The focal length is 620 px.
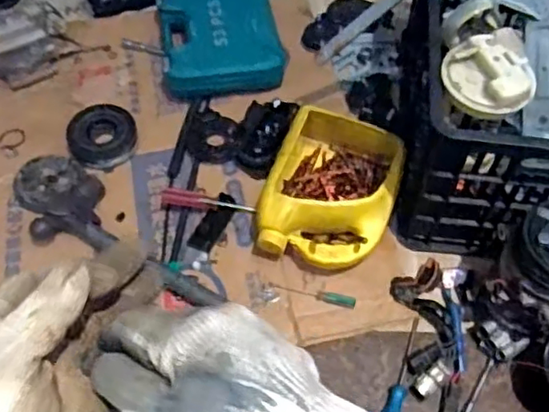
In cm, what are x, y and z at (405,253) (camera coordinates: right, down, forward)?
(19.7, 7.1, 91.3)

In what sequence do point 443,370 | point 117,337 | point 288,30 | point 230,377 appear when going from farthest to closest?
1. point 288,30
2. point 443,370
3. point 117,337
4. point 230,377

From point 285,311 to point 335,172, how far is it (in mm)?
232

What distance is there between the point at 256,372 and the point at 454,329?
0.603m

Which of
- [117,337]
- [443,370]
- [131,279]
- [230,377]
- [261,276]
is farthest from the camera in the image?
[261,276]

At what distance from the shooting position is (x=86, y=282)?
0.334 m

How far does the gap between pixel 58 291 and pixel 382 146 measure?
657mm

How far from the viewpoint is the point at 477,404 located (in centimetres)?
80.5

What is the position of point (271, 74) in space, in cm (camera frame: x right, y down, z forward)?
(-0.4, -22.5, 105.8)

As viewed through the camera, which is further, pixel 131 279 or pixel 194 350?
pixel 131 279

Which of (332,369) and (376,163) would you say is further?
(376,163)

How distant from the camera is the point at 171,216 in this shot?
3.106ft

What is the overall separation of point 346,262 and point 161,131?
0.409 m

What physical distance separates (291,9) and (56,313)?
100.9 cm

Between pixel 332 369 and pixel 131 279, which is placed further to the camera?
pixel 332 369

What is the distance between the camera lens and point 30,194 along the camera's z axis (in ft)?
3.148

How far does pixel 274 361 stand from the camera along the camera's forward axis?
0.310 meters

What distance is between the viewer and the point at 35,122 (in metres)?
1.057

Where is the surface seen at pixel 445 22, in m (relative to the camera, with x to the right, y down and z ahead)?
(0.299, -0.320, 1.055)

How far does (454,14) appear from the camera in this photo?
3.460 ft

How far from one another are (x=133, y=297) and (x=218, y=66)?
2.376ft

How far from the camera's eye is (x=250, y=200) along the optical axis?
959mm

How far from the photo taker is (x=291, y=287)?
0.883m
